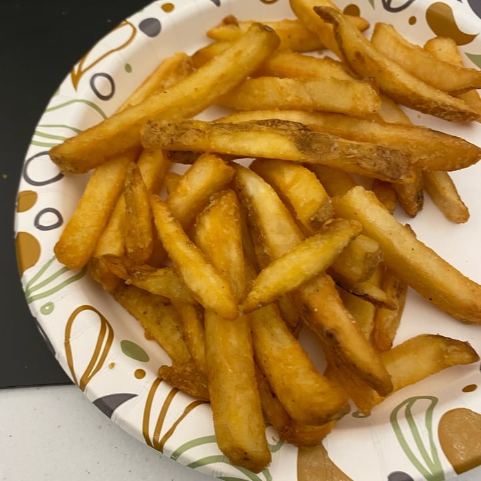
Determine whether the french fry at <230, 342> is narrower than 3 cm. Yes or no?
Yes.
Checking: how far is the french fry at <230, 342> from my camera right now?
Approx. 28 cm.
